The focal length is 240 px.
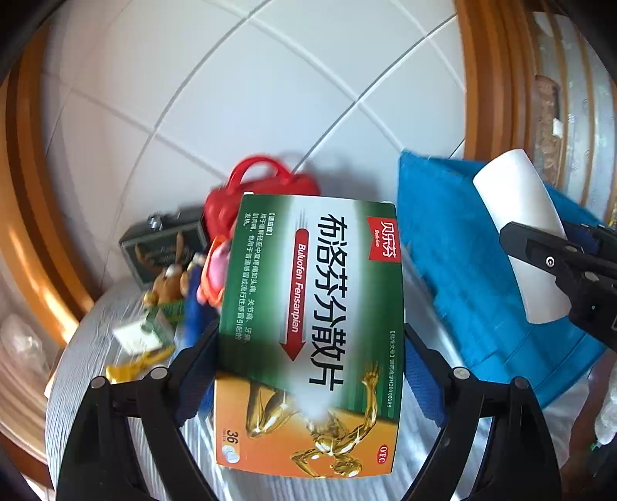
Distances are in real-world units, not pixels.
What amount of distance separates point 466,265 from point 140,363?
24.91 inches

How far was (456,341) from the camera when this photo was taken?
0.35 metres

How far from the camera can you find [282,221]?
0.12 m

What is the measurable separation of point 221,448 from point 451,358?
16.94 inches

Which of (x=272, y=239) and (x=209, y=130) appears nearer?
(x=272, y=239)

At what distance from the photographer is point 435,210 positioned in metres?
0.37

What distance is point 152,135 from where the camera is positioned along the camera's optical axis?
48.3cm

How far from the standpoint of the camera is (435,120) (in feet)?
2.10

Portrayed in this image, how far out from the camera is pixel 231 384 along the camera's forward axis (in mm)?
87

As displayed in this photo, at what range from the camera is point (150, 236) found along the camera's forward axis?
0.52 meters

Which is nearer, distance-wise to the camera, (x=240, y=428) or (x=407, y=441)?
(x=240, y=428)

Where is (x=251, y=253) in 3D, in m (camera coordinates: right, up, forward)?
(-0.026, 0.004, 0.109)

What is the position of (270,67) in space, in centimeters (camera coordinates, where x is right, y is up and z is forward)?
(-9.9, 51.7, 47.2)

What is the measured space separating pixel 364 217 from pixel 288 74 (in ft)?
2.03

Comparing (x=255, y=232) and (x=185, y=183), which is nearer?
(x=255, y=232)

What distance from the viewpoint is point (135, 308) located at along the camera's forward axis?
0.54m

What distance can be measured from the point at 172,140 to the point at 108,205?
12.00 inches
